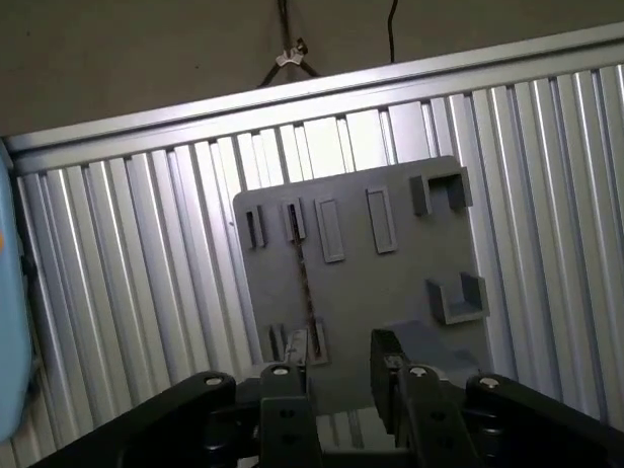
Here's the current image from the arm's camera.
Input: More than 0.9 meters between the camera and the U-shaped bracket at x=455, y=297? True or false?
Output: False
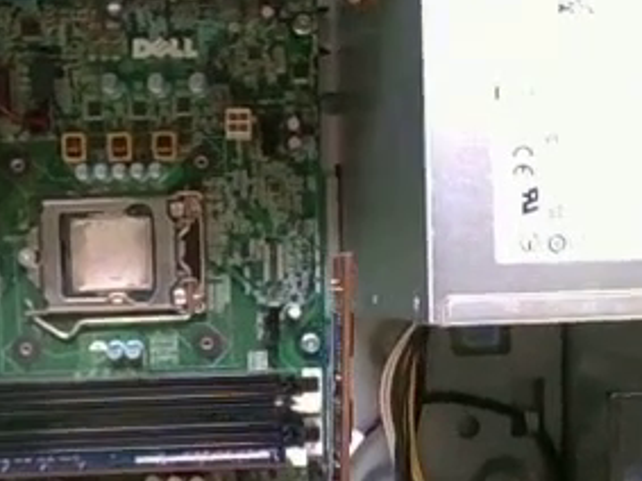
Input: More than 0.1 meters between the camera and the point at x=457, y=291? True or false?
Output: True
